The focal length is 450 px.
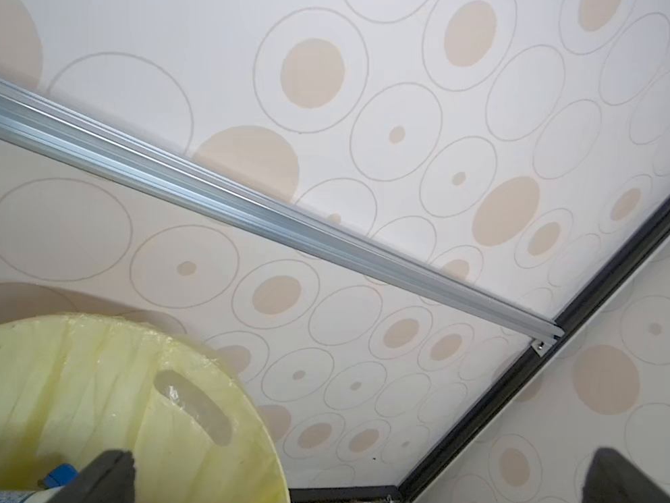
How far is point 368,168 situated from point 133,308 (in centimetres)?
27.5

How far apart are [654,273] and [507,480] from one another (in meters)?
0.43

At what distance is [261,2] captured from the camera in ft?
1.12

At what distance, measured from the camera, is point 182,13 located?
327 millimetres

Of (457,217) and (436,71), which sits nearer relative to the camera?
(436,71)

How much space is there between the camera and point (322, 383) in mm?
677

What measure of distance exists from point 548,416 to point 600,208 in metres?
0.36

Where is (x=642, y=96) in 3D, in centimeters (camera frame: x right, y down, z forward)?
(40.1, -18.8, 55.5)

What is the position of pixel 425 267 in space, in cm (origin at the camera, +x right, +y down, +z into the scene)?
(12.0, 1.7, 59.2)

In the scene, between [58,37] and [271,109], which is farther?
[271,109]

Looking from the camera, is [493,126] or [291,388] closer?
[493,126]

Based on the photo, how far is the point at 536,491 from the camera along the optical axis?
0.79 meters

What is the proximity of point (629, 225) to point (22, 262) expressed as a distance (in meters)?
0.82

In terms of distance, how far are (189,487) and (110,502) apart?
0.39m

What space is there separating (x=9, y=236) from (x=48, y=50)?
0.16 meters

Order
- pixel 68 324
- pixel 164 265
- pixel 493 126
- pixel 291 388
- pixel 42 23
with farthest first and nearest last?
1. pixel 291 388
2. pixel 493 126
3. pixel 164 265
4. pixel 68 324
5. pixel 42 23

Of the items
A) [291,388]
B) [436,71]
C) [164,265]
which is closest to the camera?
[436,71]

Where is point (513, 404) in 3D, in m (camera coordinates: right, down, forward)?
(0.338, 0.266, 0.858)

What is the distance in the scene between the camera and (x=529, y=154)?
21.37 inches

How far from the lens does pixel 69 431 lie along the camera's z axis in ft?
1.41

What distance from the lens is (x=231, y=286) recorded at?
1.662 feet

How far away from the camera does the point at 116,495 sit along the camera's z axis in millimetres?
92

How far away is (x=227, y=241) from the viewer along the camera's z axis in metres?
0.47
